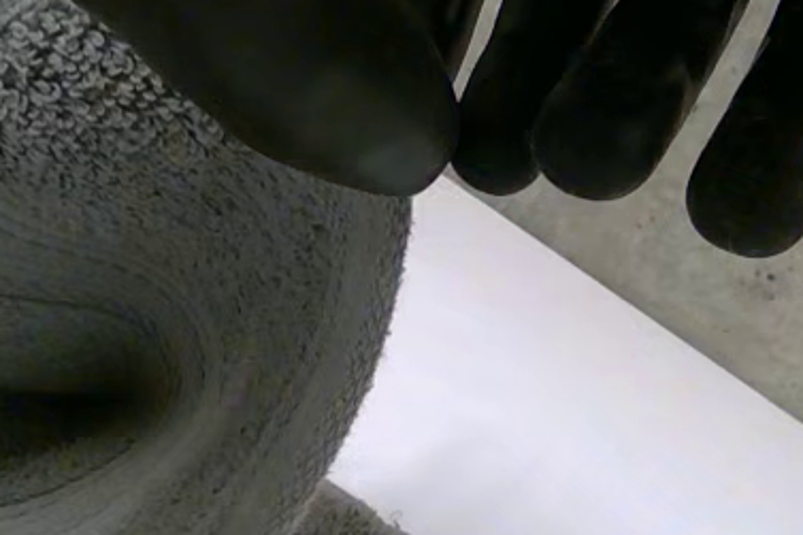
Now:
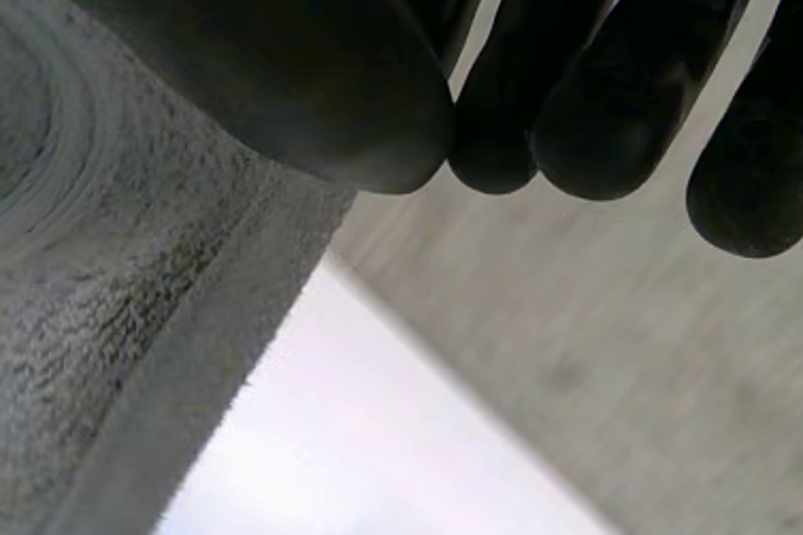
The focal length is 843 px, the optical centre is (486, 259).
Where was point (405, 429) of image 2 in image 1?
[603, 353]
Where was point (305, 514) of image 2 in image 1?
[531, 433]
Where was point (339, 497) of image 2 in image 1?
[560, 417]
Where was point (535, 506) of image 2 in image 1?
[758, 429]
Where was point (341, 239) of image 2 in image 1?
hidden
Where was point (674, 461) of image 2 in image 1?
out of view
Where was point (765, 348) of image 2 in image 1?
out of view
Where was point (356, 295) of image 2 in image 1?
[513, 230]
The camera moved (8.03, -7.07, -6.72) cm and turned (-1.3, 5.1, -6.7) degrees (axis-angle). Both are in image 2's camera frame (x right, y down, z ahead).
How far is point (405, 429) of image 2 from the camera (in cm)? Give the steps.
In image 1: (603, 353)
Lens distortion: small
Corrected for the turn = (603, 353) rotated by (1.3, -5.1, 6.7) degrees = (517, 342)
Parallax in x = 517 - 405 = 112 px
Pixels from centre = 517 - 486 = 31 px
Depth = (focal length * move right - pixels from centre * move ahead) / parallax = (843 * 8.03 - 31 * (-6.72)) / 112 = (6769.29 - (-208.32)) / 112 = 6977.61 / 112 = 62.3 cm
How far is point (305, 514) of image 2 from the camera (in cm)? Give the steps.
In image 1: (531, 433)
Lens distortion: small
Corrected for the turn = (531, 433) rotated by (1.3, -5.1, 6.7) degrees = (437, 413)
Parallax in x = 437 - 305 = 132 px
Pixels from centre = 437 - 486 = -49 px
Depth = (focal length * move right - pixels from centre * move ahead) / parallax = (843 * 8.03 - (-49) * (-6.72)) / 132 = (6769.29 - 329.28) / 132 = 6440.01 / 132 = 48.8 cm
